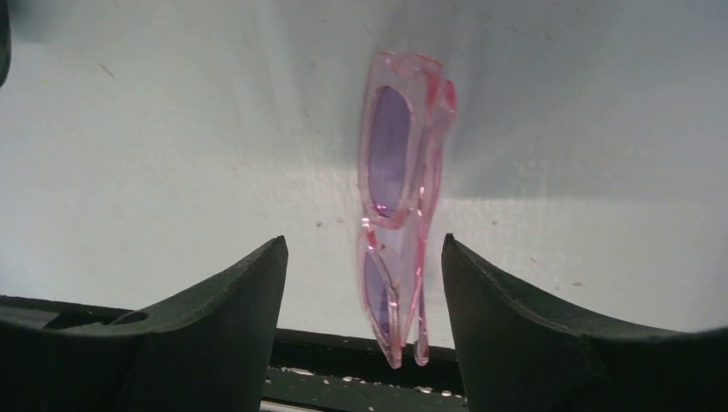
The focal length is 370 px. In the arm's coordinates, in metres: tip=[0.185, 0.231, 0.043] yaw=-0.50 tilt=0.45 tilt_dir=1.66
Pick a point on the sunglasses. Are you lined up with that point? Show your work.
Sunglasses: at (391, 162)
Where the gripper would land: (382, 205)
Error right in the image ~ 0.004 m
Error up in the image ~ 0.023 m
Image right, in the arm's axes = (cos(yaw), sin(yaw)) = (cos(-0.50), sin(-0.50)) = (0.878, -0.479)
Image up, in the arm's axes = (-sin(yaw), cos(yaw)) = (0.479, 0.878)
Move = error right * image right + error up * image up = 0.004 * (0.878, -0.479) + 0.023 * (0.479, 0.878) = (0.015, 0.018) m
New position = tip + move = (0.185, 0.231) + (0.015, 0.018) = (0.200, 0.249) m
Length of the move = sqrt(0.015**2 + 0.018**2) = 0.023 m
Lined up (within 0.02 m)? 0.023 >= 0.02, so no
